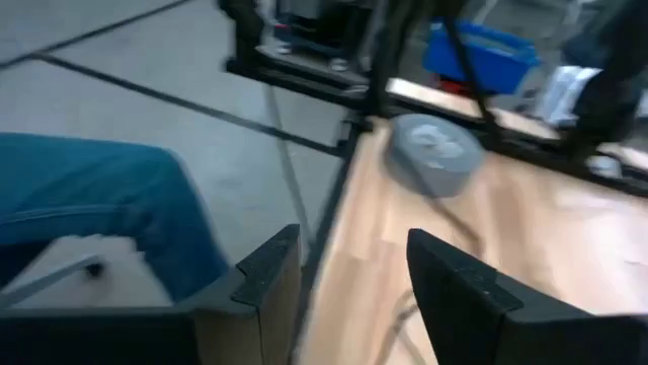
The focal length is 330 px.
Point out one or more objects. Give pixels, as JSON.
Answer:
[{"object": "tape roll", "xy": [435, 152]}]

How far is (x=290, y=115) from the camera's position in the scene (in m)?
1.878

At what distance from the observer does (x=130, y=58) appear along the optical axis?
2014 millimetres

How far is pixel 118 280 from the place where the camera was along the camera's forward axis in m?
1.041

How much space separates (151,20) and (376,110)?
2606mm

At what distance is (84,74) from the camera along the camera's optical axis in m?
1.805

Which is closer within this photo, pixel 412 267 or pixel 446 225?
pixel 412 267

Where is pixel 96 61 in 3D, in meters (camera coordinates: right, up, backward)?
(-1.359, 0.728, -1.926)

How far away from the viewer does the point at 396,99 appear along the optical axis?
1.985ft

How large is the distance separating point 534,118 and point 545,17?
4442 millimetres

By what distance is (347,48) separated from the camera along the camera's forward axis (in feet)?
7.760

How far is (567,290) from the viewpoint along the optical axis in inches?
14.92

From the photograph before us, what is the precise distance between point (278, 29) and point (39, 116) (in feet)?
5.022

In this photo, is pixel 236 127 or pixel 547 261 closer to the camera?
pixel 547 261

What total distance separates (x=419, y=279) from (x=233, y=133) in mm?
1689

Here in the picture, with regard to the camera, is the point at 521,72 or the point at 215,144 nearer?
the point at 215,144

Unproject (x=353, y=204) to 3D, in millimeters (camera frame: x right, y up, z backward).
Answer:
(36, -25, -416)

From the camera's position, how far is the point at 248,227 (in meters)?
1.283
